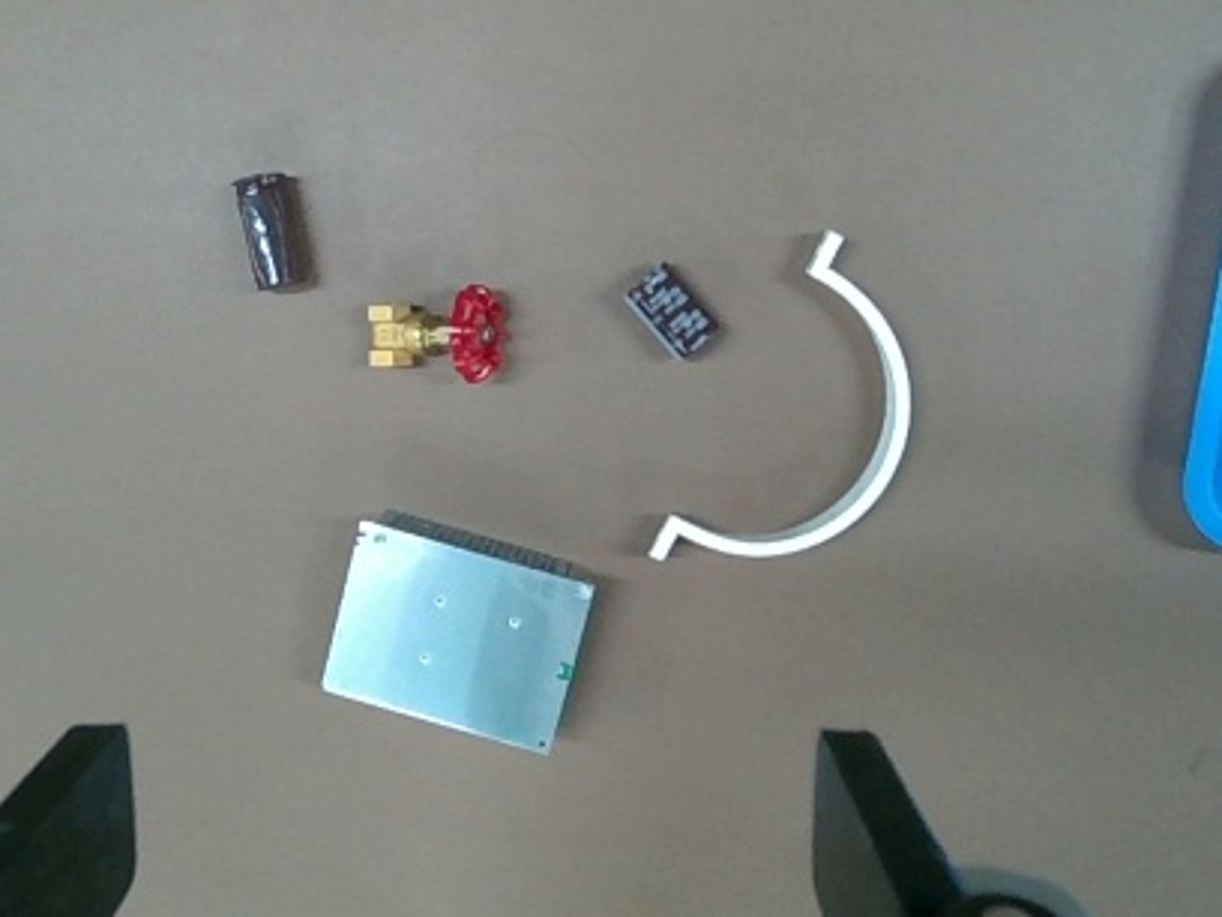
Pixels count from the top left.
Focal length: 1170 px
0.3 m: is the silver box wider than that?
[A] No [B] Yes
A
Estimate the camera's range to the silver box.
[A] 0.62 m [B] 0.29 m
A
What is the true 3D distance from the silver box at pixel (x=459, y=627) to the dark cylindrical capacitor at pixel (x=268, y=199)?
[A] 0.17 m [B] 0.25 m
B
